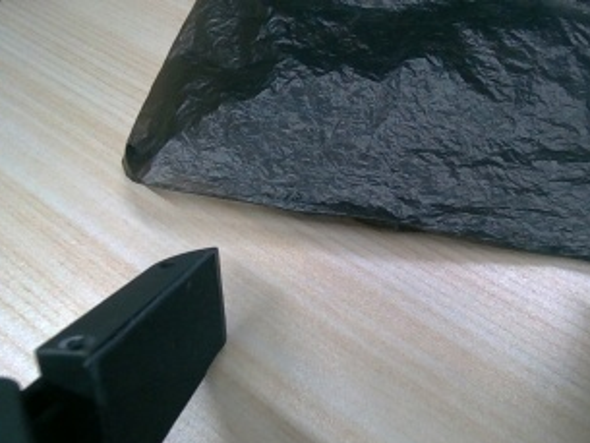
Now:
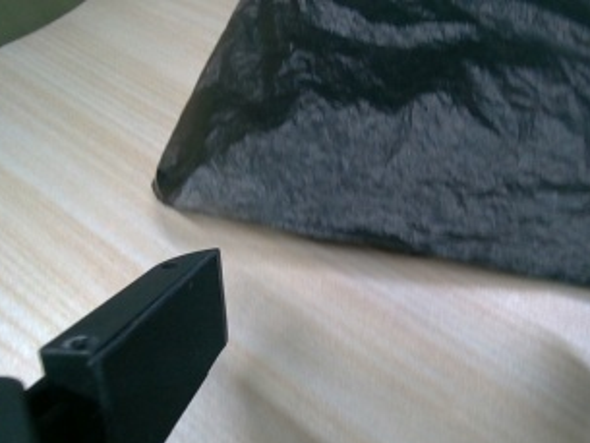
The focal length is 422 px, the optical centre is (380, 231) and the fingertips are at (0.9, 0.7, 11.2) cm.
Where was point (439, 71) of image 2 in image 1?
[429, 33]
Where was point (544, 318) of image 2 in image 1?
[543, 294]
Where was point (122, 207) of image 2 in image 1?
[90, 186]
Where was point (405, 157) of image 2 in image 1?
[392, 125]
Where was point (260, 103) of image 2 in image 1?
[236, 71]
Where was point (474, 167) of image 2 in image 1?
[467, 134]
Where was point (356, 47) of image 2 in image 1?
[340, 9]
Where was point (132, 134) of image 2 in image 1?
[102, 109]
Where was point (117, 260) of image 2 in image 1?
[84, 241]
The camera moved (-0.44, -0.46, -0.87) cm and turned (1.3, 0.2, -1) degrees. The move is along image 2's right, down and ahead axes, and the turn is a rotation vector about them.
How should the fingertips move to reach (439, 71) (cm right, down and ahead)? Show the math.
Same point in image 1: (429, 33)
Lens distortion: small
Corrected for the turn = (429, 33) rotated by (-1.3, -0.2, 1) degrees = (430, 45)
Shift in y = 45 - 71 = -26 px
Pixels from centre = 45 - 231 = -186 px
Depth = (focal length * move down - pixels from centre * move ahead) / shift = (422 * (-0.46) - (-186) * (-0.87)) / (-26) = (-194.12 - 161.82) / (-26) = -355.94 / (-26) = 13.7 cm
Right of the camera = (x - centre x) * depth / focal length = (439 - 380) * 13.7 / 422 = 1.9 cm
Down from the camera = (y - centre y) * depth / focal length = (71 - 231) * 13.7 / 422 = -5.2 cm
Offset = (right, down, depth) - fingertips = (1.9, -5.2, 13.7) - (0.9, 0.7, 11.2) = (1.0, -5.9, 2.5) cm
Would the fingertips close on that exact spot? no
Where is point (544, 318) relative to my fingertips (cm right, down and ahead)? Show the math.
Same point in image 1: (543, 294)
Lens distortion: small
Corrected for the turn = (543, 294) rotated by (-1.3, -0.2, 1) degrees = (541, 307)
Shift in y = 307 - 318 = -11 px
Pixels from centre = 307 - 231 = 76 px
Depth = (focal length * move down - pixels from centre * move ahead) / shift = (422 * (-0.46) - 76 * (-0.87)) / (-11) = (-194.12 - (-66.12)) / (-11) = -128 / (-11) = 11.6 cm
Right of the camera = (x - centre x) * depth / focal length = (544 - 380) * 11.6 / 422 = 4.5 cm
Down from the camera = (y - centre y) * depth / focal length = (318 - 231) * 11.6 / 422 = 2.4 cm
Offset = (right, down, depth) - fingertips = (4.5, 2.4, 11.6) - (0.9, 0.7, 11.2) = (3.6, 1.7, 0.4) cm
Would the fingertips close on that exact spot? maybe
